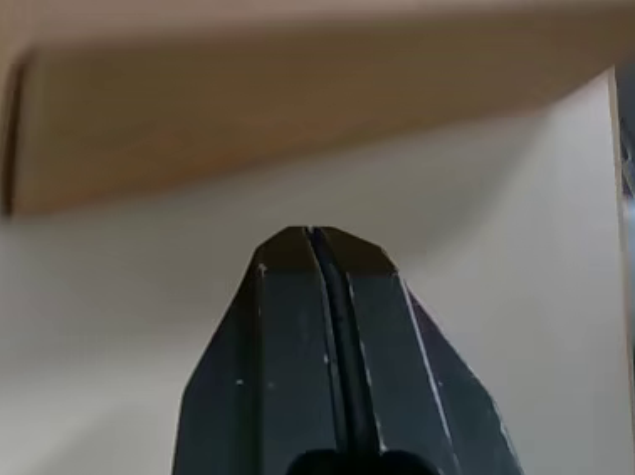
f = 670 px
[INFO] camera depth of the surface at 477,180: 17 cm
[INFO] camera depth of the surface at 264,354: 7 cm
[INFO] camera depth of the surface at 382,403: 6 cm
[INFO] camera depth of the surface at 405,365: 7 cm
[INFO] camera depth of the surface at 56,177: 11 cm
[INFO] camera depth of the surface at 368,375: 6 cm
